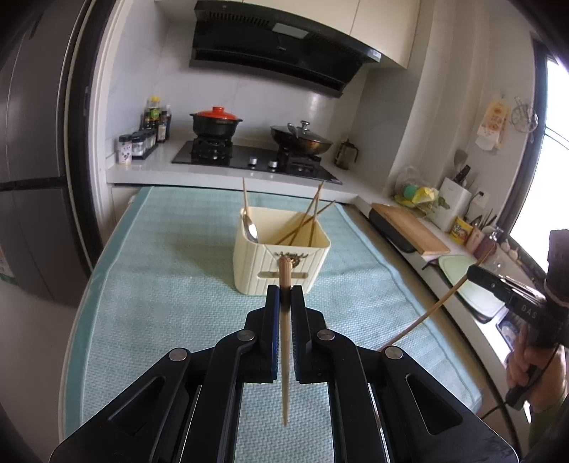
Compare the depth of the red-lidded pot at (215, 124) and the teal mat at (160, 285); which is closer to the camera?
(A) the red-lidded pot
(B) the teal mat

B

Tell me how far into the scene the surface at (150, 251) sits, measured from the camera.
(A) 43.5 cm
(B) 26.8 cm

A

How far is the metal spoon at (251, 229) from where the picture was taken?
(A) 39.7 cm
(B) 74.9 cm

A

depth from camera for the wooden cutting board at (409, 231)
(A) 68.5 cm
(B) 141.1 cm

A

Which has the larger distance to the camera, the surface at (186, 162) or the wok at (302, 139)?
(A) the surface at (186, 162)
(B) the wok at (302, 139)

B

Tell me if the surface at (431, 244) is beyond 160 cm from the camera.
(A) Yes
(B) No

B

